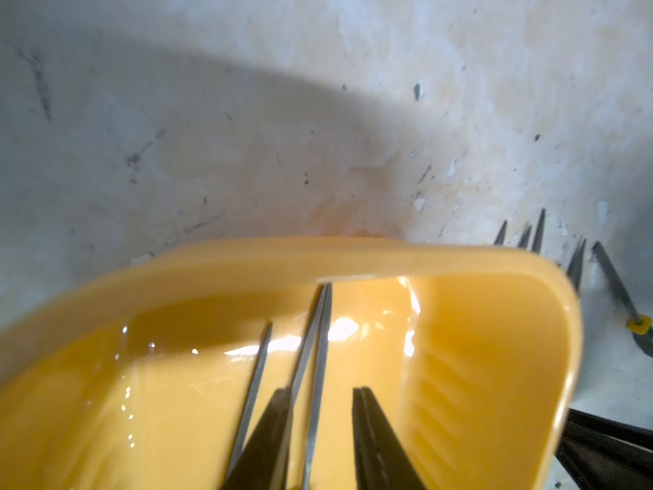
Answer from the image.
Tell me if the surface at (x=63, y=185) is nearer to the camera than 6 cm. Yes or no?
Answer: No.
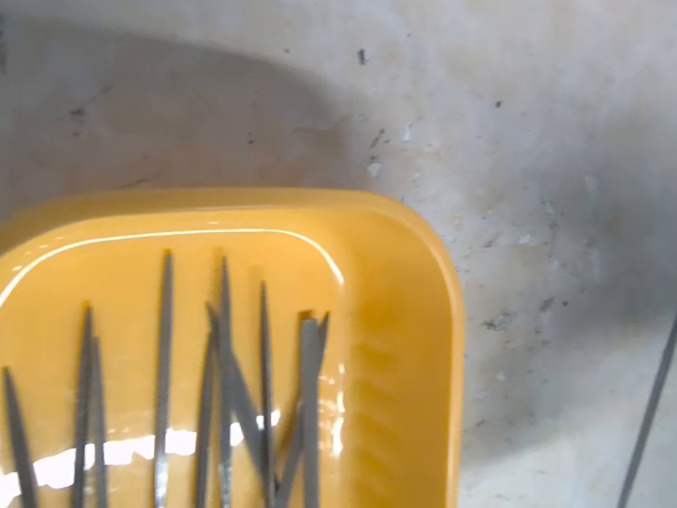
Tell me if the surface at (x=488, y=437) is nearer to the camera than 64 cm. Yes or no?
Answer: Yes.
